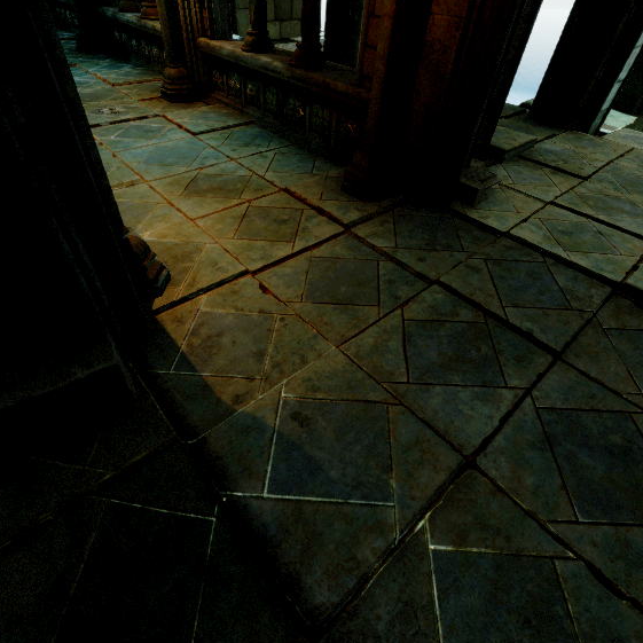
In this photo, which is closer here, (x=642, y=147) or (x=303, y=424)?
(x=303, y=424)

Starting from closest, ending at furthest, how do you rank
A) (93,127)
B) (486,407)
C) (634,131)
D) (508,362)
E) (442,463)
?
(442,463), (486,407), (508,362), (93,127), (634,131)

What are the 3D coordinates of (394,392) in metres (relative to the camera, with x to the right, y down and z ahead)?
(0.40, 0.39, 2.02)

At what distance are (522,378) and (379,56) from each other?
259 centimetres

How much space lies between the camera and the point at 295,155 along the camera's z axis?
4242 millimetres

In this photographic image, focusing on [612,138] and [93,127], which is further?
[612,138]

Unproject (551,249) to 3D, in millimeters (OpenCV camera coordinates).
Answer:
(1888, -594, 3040)

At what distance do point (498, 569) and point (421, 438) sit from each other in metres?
0.55

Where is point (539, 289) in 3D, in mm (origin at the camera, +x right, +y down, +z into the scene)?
(1571, -233, 2685)

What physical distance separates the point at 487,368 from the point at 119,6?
8732 millimetres

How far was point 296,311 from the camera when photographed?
2451 mm

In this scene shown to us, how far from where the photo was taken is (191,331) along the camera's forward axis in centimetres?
222

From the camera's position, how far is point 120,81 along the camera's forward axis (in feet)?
19.3

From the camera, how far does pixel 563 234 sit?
3.22 meters

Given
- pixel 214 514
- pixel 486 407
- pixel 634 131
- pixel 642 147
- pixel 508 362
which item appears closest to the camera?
pixel 214 514

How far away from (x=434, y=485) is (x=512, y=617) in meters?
0.48

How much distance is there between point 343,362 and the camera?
2.09m

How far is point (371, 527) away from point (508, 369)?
1.25 m

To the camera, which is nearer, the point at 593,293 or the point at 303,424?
the point at 303,424

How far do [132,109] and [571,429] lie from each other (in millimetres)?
6060

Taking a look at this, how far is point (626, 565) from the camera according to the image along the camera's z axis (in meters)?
1.53

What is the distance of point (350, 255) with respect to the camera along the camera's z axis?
116 inches

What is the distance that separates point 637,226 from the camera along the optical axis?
3365 mm
